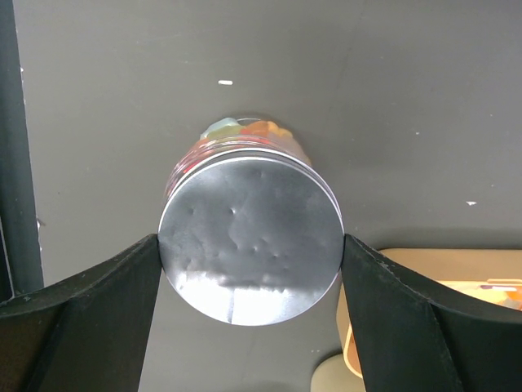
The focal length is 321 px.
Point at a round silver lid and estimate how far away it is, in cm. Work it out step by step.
Location: (249, 237)
Opposite edges: (159, 241), (342, 237)
Size in the image = √((342 - 159)² + (241 - 237)²) = 183 px
Physical size ≈ 7.8 cm
Depth = focal length × physical size / size in the image = 321 × 7.8 / 183 = 13.7 cm
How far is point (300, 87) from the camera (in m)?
0.188
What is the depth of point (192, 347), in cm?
29.2
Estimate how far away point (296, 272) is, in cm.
14.2
